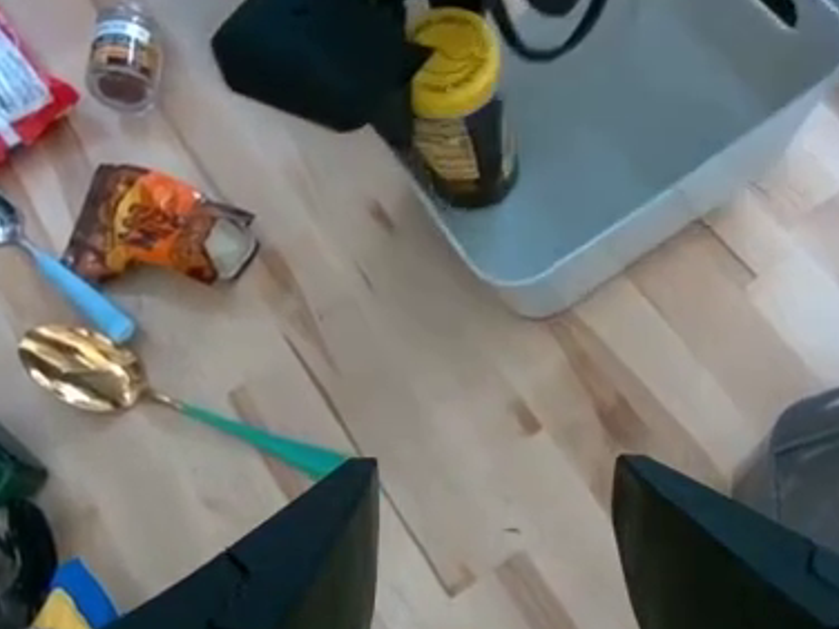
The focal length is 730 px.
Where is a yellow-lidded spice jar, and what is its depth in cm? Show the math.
Location: (463, 143)
Edge pixels: (413, 113), (500, 101)
Apparent size = sqrt((500 - 413)**2 + (113 - 101)**2) = 88 px
True size ~ 4.1 cm
Distance from the camera = focal length * true size / apparent size = 730 * 4.1 / 88 = 34.0 cm
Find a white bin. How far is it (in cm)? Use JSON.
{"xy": [657, 119], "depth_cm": 42.7}
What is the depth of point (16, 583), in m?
0.356
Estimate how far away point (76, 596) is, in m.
0.334
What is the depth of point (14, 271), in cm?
43.2
